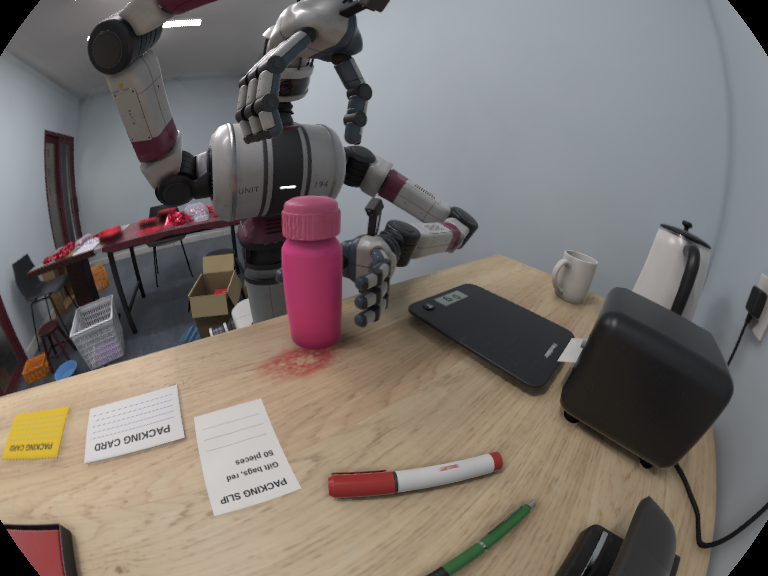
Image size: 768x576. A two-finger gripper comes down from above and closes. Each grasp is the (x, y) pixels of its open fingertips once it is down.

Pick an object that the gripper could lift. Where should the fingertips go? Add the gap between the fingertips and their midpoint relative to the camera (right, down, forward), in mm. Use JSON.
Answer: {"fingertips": [[413, 461], [424, 503]], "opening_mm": 38, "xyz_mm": [27, 147, 167]}

